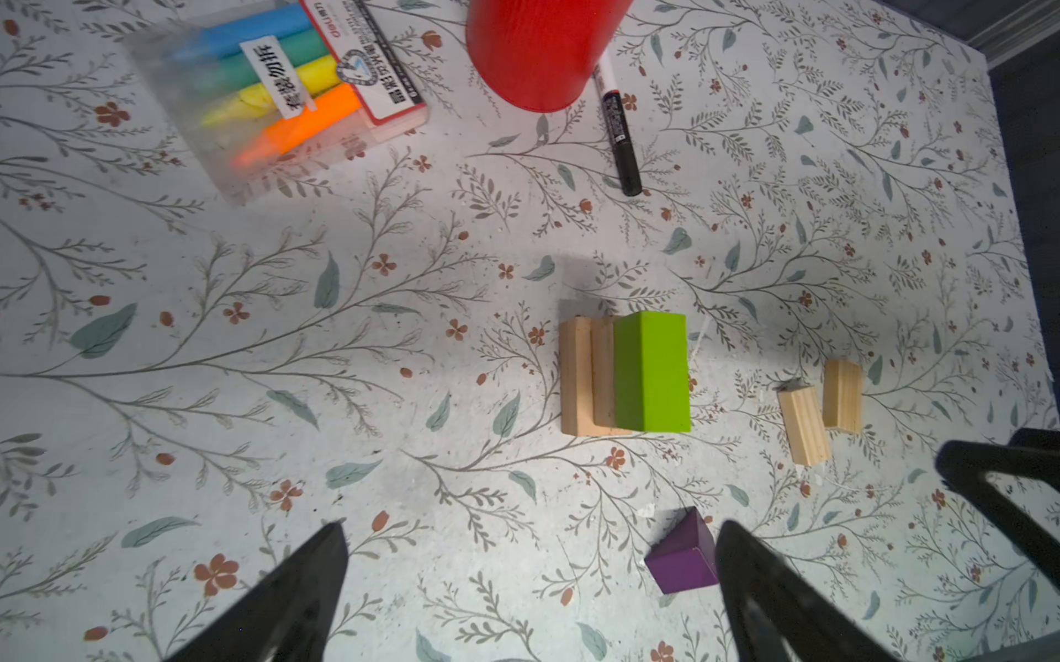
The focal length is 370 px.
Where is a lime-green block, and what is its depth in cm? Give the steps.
Position in the image: (653, 407)
Opposite edges: (614, 374), (688, 371)
Apparent span = sqrt((688 - 614)^2 + (374 - 371)^2) = 74 px
True span ≈ 4.0 cm
Depth = focal length * true span / apparent span = 370 * 4.0 / 74 = 20.0 cm
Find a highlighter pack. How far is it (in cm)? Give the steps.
Position in the image: (281, 86)
Opposite edges: (177, 127), (379, 30)
Apparent span = sqrt((379 - 177)^2 + (127 - 30)^2) = 224 px
True span ≈ 13.5 cm
Depth = focal length * true span / apparent span = 370 * 13.5 / 224 = 22.3 cm
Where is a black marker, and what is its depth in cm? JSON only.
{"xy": [616, 125], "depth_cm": 31.1}
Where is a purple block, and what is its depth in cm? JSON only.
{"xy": [679, 561], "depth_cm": 26.2}
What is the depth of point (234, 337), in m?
0.219
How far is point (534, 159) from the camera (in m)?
0.297
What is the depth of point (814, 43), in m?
0.430
